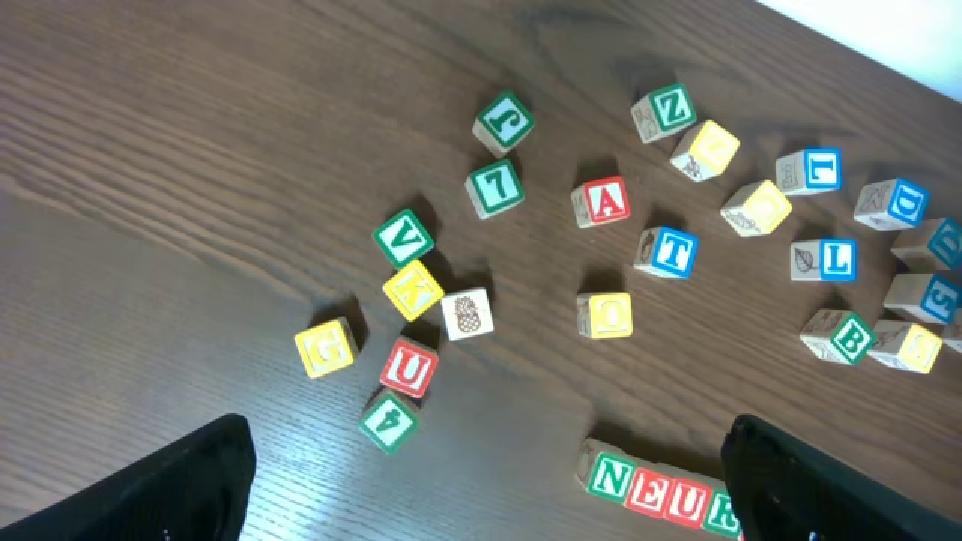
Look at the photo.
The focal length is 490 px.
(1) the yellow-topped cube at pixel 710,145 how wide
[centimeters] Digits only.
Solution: 3.6
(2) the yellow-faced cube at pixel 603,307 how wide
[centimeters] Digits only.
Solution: 3.7
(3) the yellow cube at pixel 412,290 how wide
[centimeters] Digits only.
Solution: 3.1
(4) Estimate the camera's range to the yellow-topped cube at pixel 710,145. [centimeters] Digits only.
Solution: 35.0
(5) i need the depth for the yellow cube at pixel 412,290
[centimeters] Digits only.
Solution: 32.0
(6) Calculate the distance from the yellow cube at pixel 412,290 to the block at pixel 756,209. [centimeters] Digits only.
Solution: 25.4
